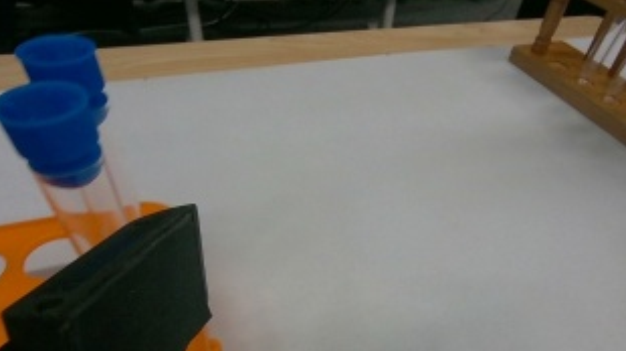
<question>How far does the camera sit from the blue cap at (43, 111)? No need to be exact. Write numbers in words.</question>
<answer>Nine centimetres</answer>
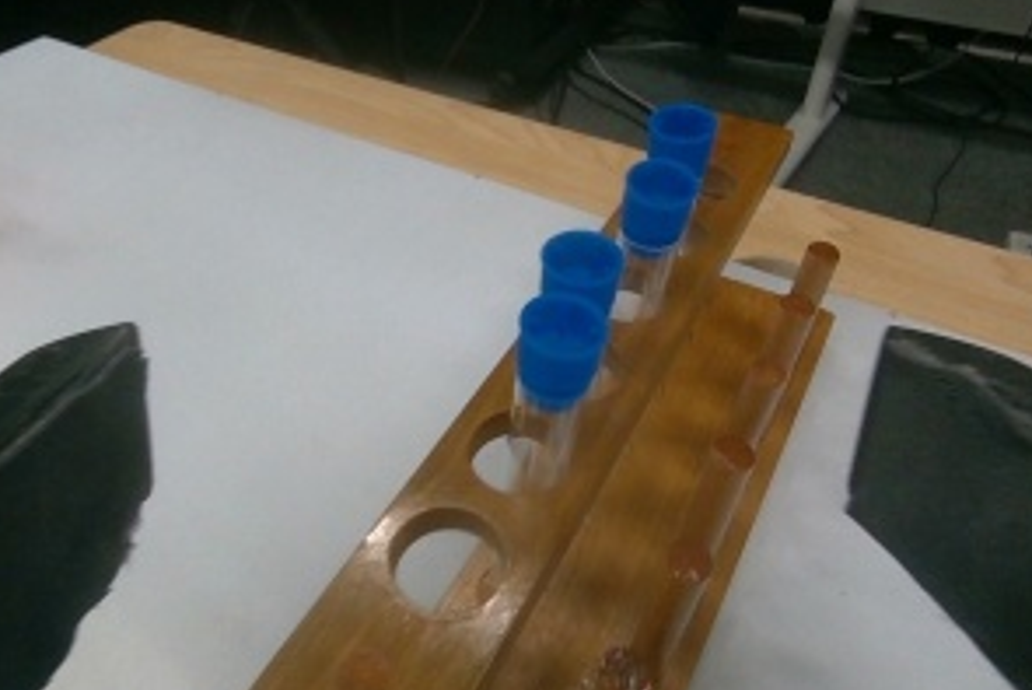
<question>How far does the camera sit from the blue cap at (564, 327)? No need to be exact. Write numbers in words.</question>
<answer>Fourteen centimetres</answer>
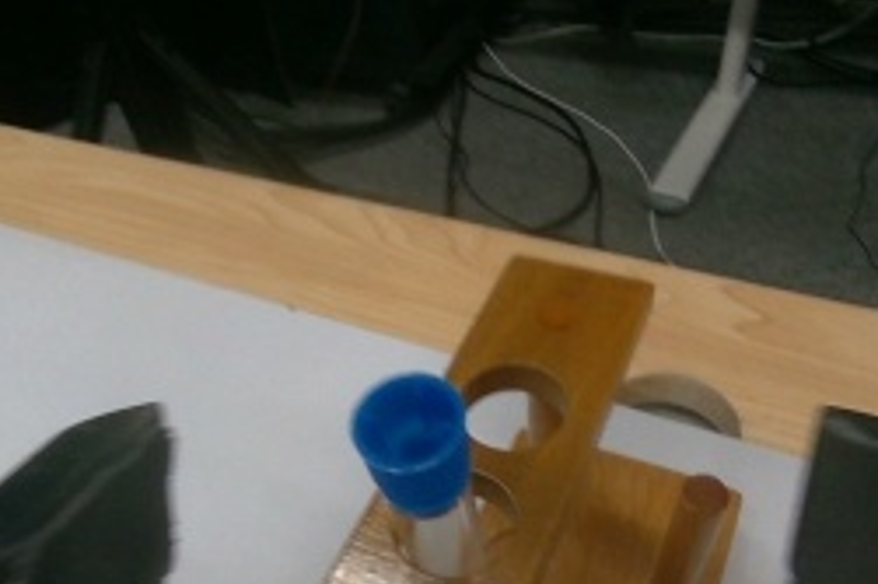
<question>How far does the camera sit from the blue cap? No need to be exact. Write numbers in words.</question>
<answer>Eleven centimetres</answer>
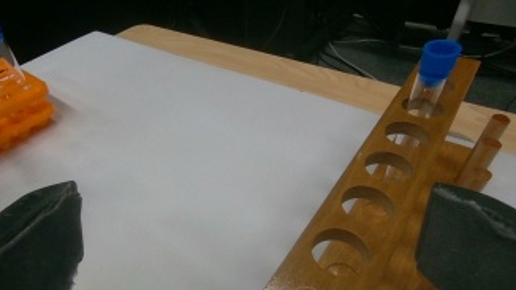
<question>How far does the camera sit from the blue cap at (440, 53)? No need to be exact. Write numbers in words.</question>
<answer>Eighteen centimetres</answer>
